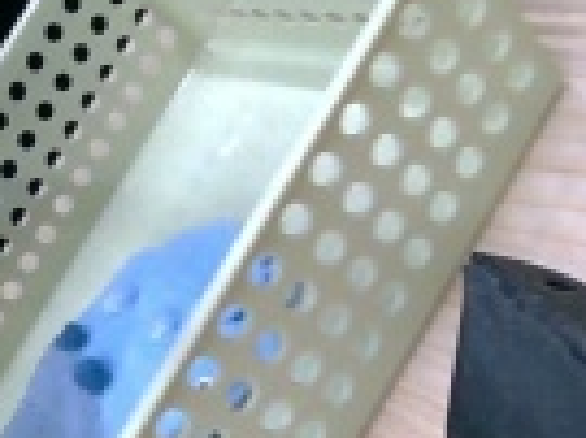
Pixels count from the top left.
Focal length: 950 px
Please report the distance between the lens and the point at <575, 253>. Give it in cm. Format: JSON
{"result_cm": 27.4}
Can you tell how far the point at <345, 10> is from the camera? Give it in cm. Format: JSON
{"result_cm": 34.6}
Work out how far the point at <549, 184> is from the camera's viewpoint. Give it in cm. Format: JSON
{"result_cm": 29.0}
